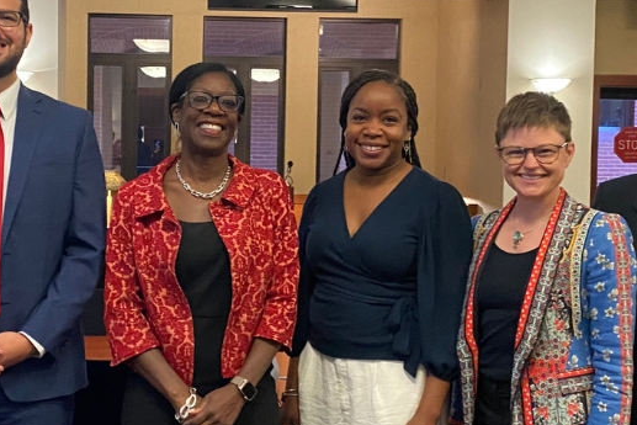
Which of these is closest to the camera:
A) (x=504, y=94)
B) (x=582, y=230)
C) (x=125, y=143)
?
(x=582, y=230)

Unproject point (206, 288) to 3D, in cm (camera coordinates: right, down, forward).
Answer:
(-27, 18, 224)

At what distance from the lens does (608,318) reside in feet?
6.87

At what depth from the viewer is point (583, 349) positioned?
213 centimetres

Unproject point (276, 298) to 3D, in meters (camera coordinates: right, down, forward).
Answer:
(-0.10, 0.21, 2.29)

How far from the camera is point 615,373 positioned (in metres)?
2.09

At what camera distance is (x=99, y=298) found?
12.4 ft

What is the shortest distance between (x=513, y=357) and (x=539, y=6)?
7260 mm

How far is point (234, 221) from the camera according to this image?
2251mm

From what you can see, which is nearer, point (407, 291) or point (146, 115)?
point (407, 291)

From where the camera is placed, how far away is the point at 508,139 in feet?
7.26

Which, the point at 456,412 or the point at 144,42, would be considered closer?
the point at 456,412

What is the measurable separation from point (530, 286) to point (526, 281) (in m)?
0.03

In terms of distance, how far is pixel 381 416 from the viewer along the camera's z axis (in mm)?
2240

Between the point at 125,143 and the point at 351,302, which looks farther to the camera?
the point at 125,143

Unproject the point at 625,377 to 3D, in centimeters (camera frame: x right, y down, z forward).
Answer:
(66, 36, 208)

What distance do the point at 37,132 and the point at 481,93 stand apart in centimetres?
817

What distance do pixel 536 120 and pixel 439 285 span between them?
1.45 feet

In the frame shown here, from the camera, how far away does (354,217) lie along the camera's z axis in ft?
7.65

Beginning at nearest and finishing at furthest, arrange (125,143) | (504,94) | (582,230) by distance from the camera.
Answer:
(582,230), (504,94), (125,143)

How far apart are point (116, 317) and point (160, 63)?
10.1m

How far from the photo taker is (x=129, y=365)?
89.4 inches

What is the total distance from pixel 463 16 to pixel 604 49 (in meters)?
1.78
